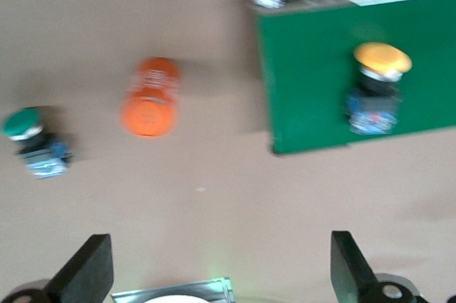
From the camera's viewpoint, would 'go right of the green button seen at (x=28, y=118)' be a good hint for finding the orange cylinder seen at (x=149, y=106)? Yes.
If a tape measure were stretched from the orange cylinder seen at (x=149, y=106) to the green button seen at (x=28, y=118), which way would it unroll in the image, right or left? Left.
